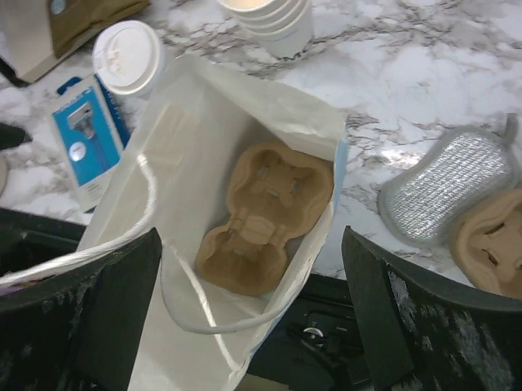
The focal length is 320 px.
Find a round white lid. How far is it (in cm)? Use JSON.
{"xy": [127, 48], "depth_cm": 37.3}
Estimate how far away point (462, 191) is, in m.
0.36
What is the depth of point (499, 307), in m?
0.06
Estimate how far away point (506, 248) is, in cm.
33.1
